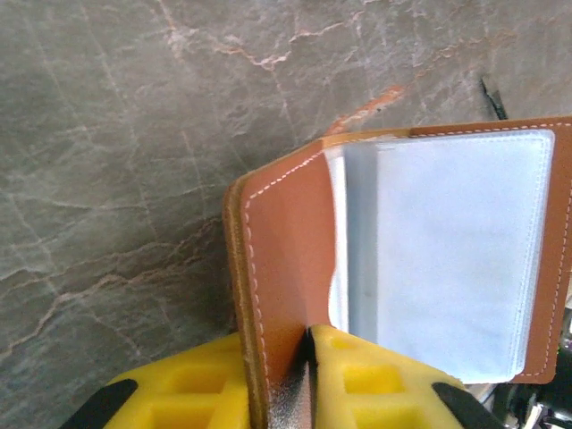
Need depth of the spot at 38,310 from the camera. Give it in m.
0.072
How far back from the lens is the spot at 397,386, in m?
0.065
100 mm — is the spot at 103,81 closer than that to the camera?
Yes
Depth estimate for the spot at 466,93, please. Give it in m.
0.168
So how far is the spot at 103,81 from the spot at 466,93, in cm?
16.2
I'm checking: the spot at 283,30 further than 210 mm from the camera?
No
